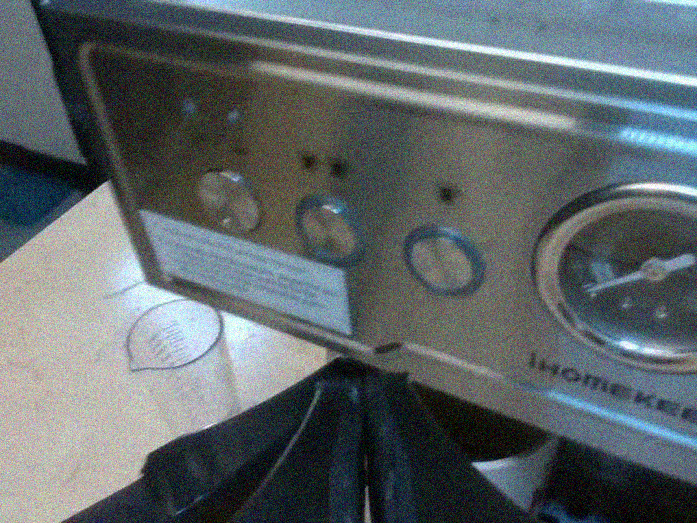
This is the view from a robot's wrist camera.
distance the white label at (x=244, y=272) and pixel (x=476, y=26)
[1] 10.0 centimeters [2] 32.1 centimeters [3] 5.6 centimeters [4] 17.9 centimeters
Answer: 1
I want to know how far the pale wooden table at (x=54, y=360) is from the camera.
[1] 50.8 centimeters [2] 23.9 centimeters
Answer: 1
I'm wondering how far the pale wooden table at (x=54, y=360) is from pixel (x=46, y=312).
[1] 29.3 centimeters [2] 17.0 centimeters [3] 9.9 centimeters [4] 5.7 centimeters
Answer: 4
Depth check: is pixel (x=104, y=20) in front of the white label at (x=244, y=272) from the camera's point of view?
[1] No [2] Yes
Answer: 2
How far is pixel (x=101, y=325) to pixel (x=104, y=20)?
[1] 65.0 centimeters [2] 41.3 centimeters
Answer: 2
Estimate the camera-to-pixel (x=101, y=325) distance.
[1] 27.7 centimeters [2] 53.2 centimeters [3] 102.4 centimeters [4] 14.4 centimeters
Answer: 2
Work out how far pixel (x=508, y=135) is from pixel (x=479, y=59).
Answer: 1.5 centimeters
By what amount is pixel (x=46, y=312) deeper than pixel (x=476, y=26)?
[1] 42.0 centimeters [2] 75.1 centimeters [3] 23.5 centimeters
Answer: 1
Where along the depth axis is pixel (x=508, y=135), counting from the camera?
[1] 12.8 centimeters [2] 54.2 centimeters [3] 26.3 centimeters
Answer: 1
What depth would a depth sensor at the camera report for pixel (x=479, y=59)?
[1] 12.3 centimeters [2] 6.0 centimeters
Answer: 1
